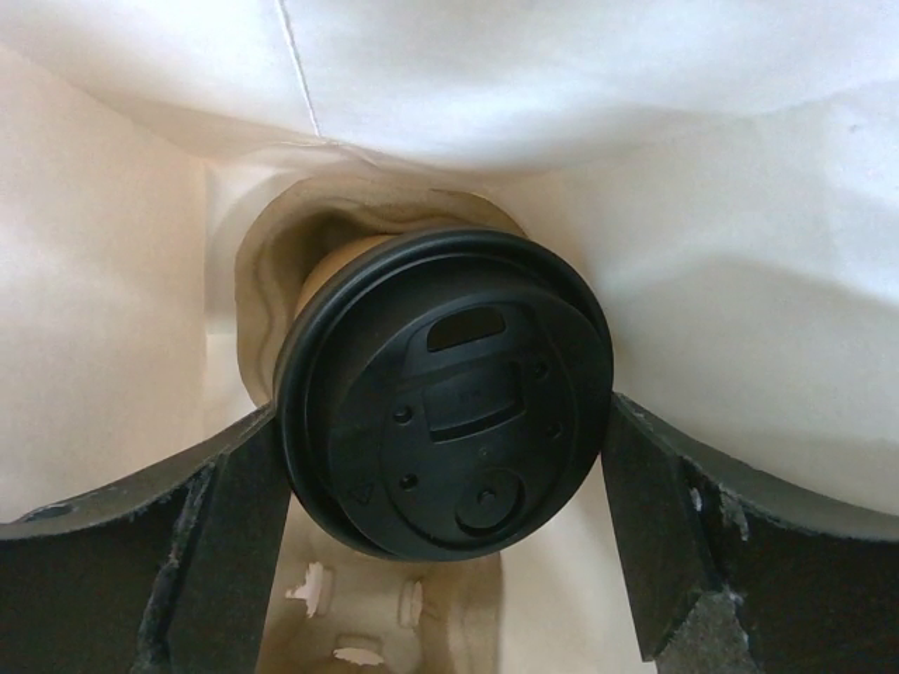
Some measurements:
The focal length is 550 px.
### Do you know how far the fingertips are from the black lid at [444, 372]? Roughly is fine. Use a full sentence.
The straight-line distance between the gripper tips and the black lid at [444, 372] is 0.04m.

